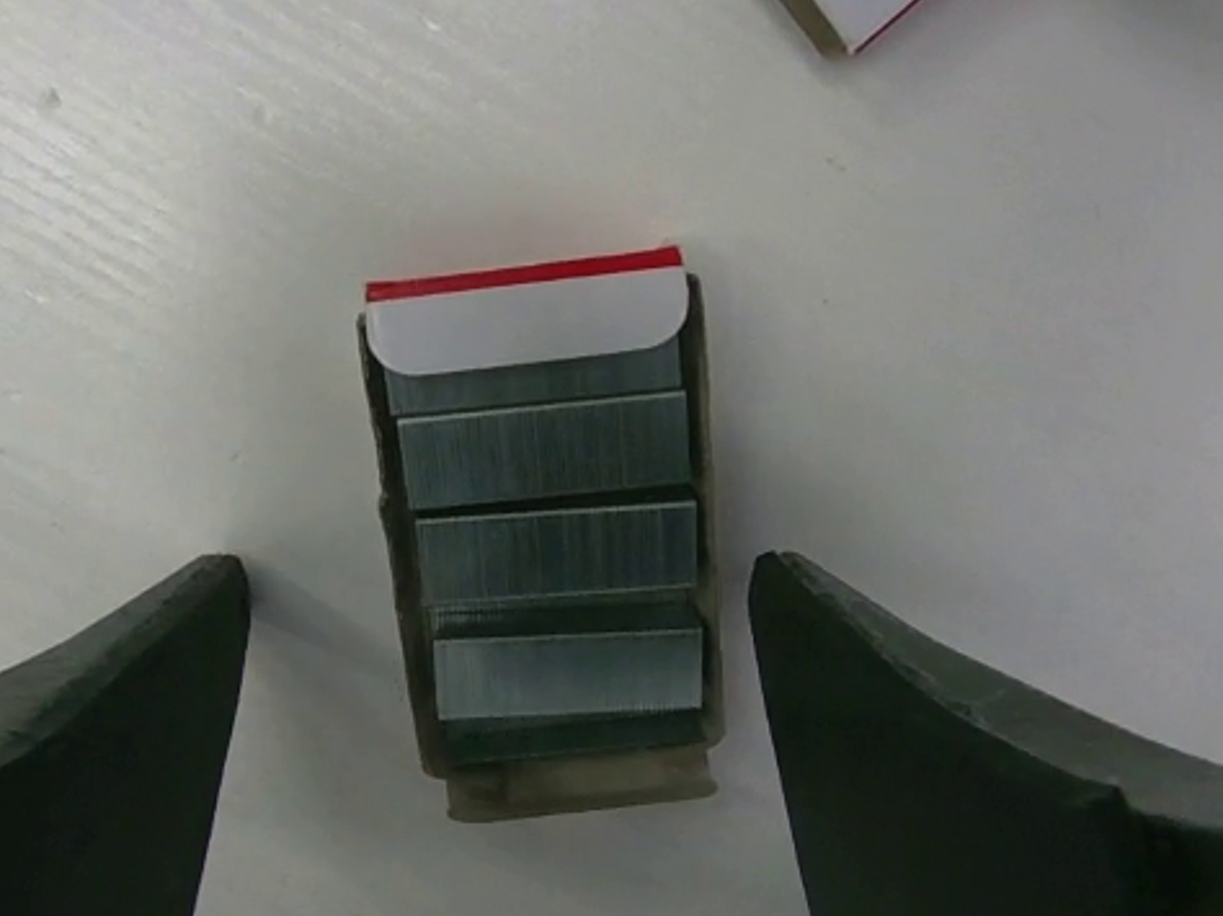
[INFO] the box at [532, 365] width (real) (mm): 42
